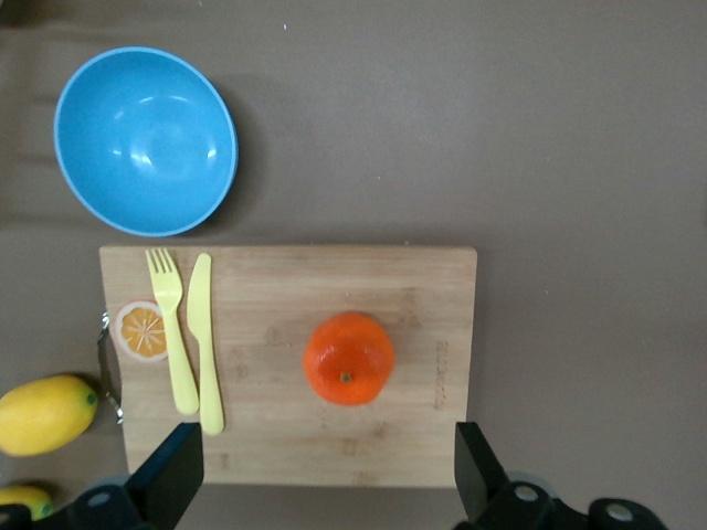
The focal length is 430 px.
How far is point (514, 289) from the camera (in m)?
0.387
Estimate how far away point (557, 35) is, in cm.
34.3
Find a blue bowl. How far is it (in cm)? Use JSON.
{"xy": [146, 142], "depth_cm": 35.3}
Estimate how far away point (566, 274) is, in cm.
38.4
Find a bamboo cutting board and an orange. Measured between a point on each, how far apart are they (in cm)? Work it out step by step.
Bamboo cutting board: pixel (283, 436), depth: about 40.8 cm
Orange: pixel (349, 353), depth: about 33.0 cm
Offset in the image plane: about 11.5 cm
Depth offset = 40.8 - 33.0 = 7.8 cm
Total distance = sqrt(offset in the image plane^2 + depth offset^2) = sqrt(11.5^2 + 7.8^2) = 13.9 cm
